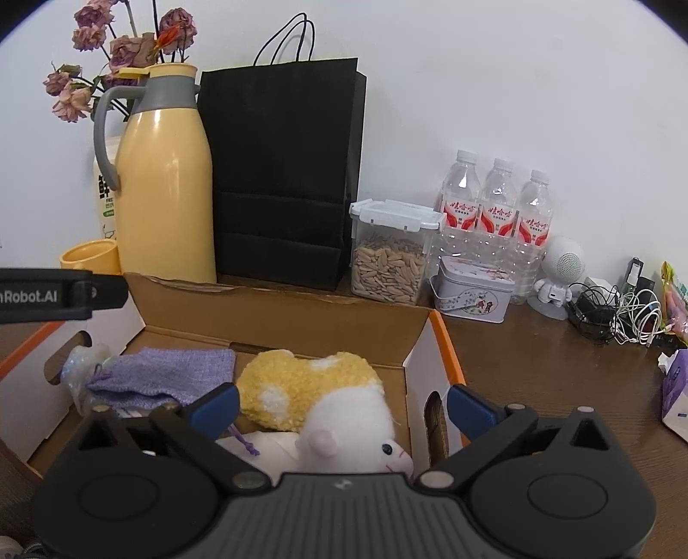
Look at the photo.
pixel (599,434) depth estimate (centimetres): 6.2
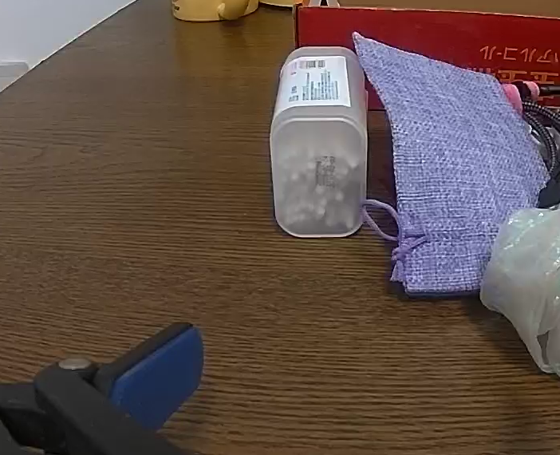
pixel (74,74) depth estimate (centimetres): 48.5
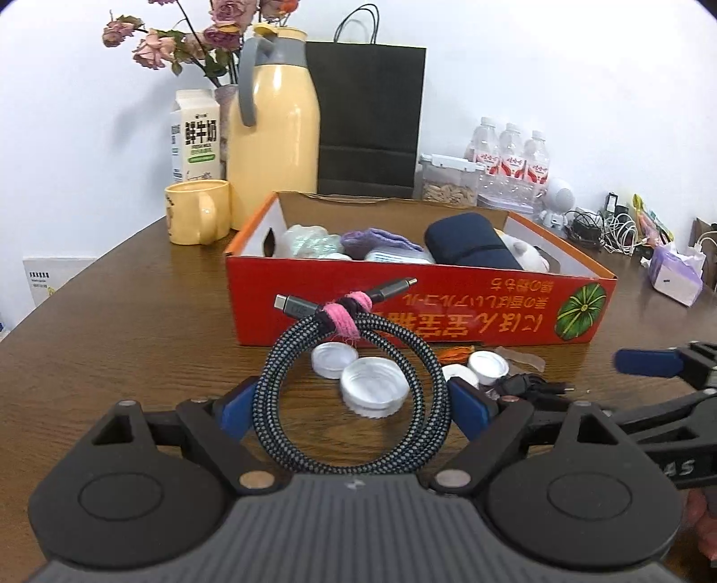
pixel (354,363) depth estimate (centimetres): 20.5
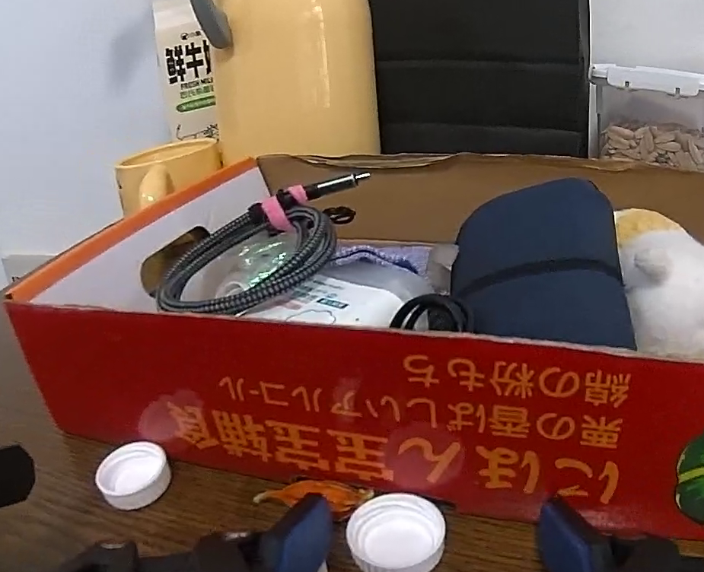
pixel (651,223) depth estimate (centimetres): 23.6
